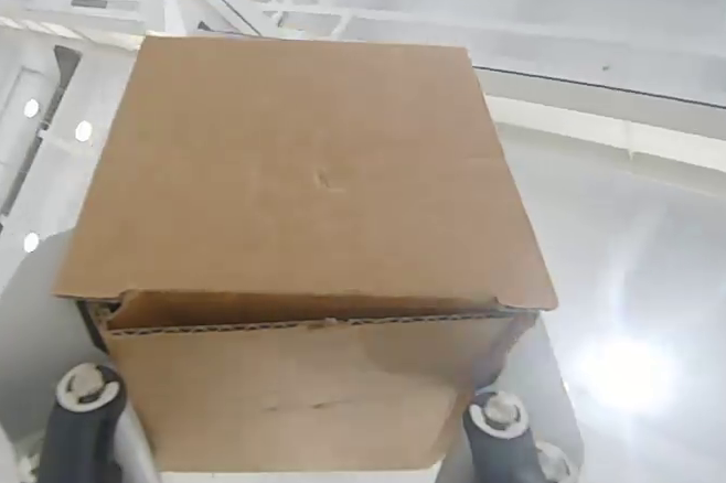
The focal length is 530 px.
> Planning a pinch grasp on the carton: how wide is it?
Best guess: 8.4cm.
